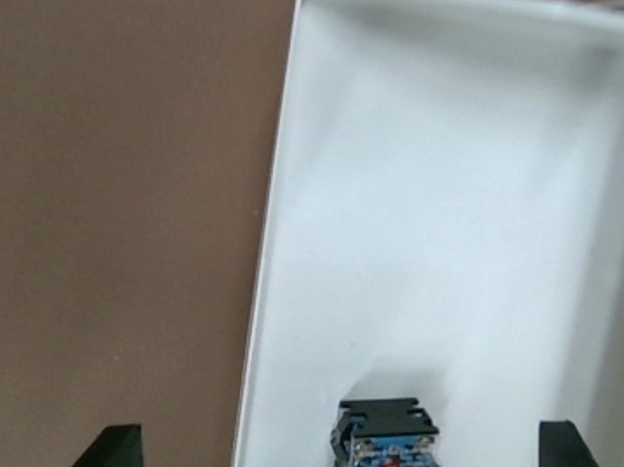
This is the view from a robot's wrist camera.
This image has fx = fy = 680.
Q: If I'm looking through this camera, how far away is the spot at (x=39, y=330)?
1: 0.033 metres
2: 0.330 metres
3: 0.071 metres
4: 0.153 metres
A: 2: 0.330 metres
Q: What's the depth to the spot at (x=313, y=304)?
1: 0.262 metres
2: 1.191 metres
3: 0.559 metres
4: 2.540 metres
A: 1: 0.262 metres
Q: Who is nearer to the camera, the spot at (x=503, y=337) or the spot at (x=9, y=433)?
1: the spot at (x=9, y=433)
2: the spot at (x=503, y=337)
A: 2: the spot at (x=503, y=337)
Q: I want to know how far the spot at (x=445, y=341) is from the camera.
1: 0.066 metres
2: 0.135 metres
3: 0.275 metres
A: 3: 0.275 metres
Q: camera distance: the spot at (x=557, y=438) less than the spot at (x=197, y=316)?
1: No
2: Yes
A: 2: Yes
